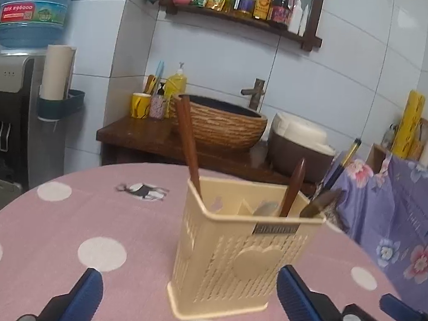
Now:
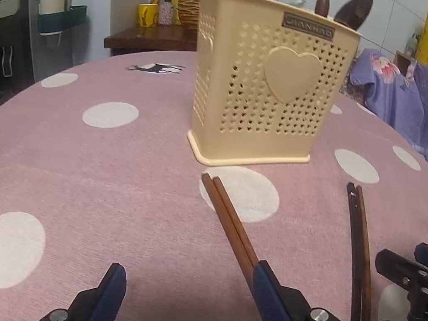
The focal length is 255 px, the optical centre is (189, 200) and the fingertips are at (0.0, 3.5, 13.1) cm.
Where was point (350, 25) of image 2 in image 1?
[314, 213]
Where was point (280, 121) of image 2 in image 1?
[242, 290]
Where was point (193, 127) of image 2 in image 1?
[172, 281]
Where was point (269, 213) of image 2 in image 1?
out of view
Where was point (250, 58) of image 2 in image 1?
[223, 259]
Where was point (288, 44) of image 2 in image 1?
[256, 244]
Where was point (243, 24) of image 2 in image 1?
[220, 238]
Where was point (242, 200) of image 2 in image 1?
out of view
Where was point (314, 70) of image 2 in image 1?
[275, 256]
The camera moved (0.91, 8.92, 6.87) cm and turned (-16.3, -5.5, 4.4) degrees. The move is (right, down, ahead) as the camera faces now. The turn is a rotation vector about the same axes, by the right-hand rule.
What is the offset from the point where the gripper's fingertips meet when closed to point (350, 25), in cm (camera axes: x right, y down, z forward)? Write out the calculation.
Same point in image 1: (314, 213)
Lens distortion: too large to triangulate
Depth ≈ 14.9 cm
Right of the camera ≈ 14.1 cm
Down from the camera ≈ -15.4 cm
Offset = (right, down, depth) - fingertips = (14.1, -15.4, 14.9) - (0.0, 3.5, 13.1) = (14.1, -18.9, 1.8) cm
If I closed now, would that point be between the fingertips? no
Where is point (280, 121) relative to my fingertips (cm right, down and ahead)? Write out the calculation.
Same point in image 1: (242, 290)
Lens distortion: too large to triangulate
Depth ≈ 21.3 cm
Right of the camera ≈ 8.2 cm
Down from the camera ≈ -7.2 cm
Offset = (right, down, depth) - fingertips = (8.2, -7.2, 21.3) - (0.0, 3.5, 13.1) = (8.2, -10.7, 8.2) cm
If I closed now, would that point be between the fingertips? no
